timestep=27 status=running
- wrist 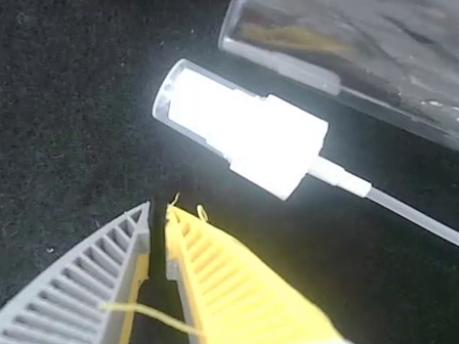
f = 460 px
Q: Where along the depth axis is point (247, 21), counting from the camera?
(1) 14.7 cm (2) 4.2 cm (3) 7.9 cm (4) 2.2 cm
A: 1
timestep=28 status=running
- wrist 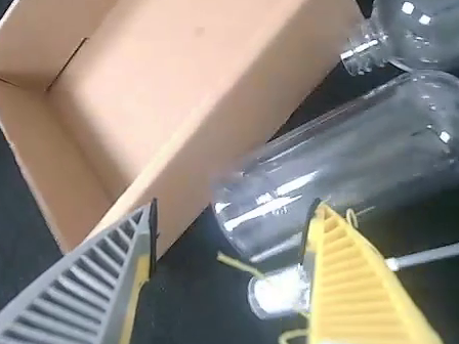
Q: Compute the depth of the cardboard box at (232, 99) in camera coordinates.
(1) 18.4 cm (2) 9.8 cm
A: 1
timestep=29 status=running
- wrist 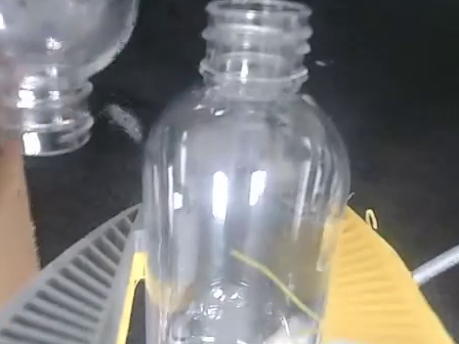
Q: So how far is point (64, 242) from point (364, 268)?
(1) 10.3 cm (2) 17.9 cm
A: 1
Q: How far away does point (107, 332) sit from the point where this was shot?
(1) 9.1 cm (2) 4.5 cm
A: 1
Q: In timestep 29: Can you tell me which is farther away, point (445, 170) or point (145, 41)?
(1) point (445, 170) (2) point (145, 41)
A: 1
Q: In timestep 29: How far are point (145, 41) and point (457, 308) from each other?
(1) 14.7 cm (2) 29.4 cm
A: 1
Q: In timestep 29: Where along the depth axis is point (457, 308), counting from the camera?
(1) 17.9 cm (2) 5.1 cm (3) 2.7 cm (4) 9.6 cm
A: 1
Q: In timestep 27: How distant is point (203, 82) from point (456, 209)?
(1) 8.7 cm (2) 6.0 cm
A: 1
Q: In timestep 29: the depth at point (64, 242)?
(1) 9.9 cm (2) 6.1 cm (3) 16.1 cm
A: 3
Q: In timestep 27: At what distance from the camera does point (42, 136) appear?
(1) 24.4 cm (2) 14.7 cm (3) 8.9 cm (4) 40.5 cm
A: 2
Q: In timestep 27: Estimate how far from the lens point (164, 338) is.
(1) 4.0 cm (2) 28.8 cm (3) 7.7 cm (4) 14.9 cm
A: 4
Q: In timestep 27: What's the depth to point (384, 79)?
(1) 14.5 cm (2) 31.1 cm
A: 1
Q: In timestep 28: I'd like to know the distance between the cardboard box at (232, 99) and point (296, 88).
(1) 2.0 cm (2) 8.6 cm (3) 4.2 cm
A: 3
